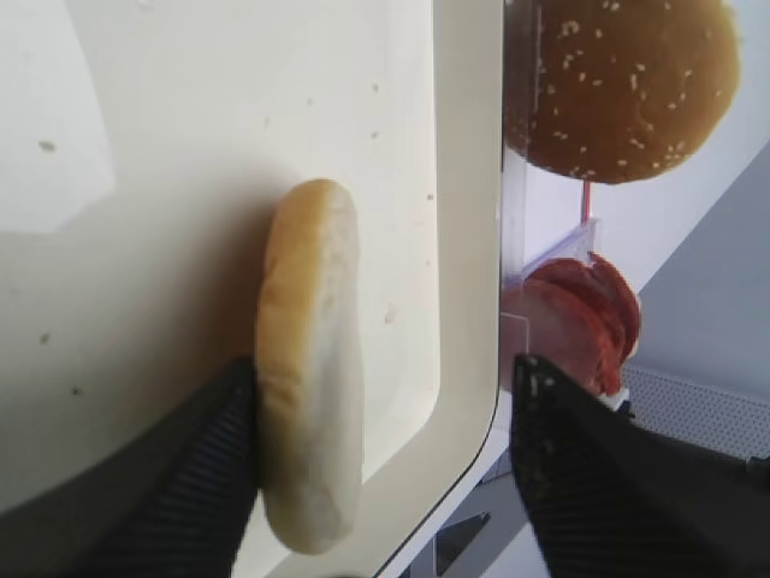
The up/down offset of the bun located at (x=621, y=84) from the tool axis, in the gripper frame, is 5.2 centimeters up.
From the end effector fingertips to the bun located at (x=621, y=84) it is 15.0 centimeters.
